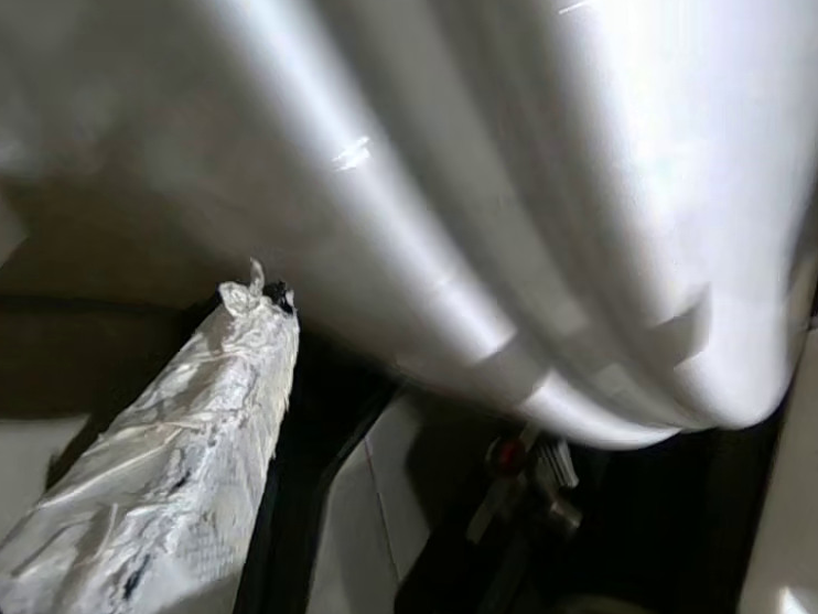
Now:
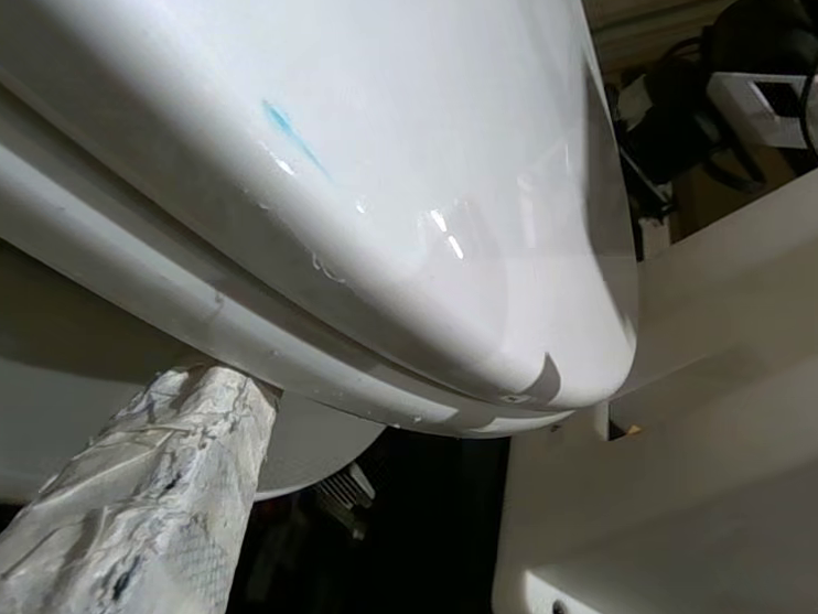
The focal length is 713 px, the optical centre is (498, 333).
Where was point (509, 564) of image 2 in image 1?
[764, 578]
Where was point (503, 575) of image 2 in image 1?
[755, 587]
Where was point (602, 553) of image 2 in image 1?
out of view
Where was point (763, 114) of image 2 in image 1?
out of view
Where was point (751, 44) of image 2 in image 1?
out of view
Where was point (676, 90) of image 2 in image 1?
out of view
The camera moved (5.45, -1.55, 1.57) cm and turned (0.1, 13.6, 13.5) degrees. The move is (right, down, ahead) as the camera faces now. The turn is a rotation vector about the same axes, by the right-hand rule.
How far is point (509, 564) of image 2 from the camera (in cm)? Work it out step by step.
In image 1: (764, 578)
Lens distortion: small
Without the rotation = (764, 578) rotated by (-0.1, -13.6, -13.5) degrees = (631, 518)
Disparity in x = 631 - 509 = 122 px
Pixels from centre = 631 - 498 = 133 px
Depth = (focal length * move right - pixels from centre * move ahead) / disparity = (713 * 5.45 - 133 * 1.57) / 122 = (3885.85 - 208.81) / 122 = 3677.04 / 122 = 30.1 cm
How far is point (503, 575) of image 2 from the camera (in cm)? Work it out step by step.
In image 1: (755, 587)
Lens distortion: small
Without the rotation = (755, 587) rotated by (-0.1, -13.6, -13.5) degrees = (625, 529)
Disparity in x = 625 - 503 = 122 px
Pixels from centre = 625 - 498 = 127 px
Depth = (focal length * move right - pixels from centre * move ahead) / disparity = (713 * 5.45 - 127 * 1.57) / 122 = (3885.85 - 199.39) / 122 = 3686.46 / 122 = 30.2 cm
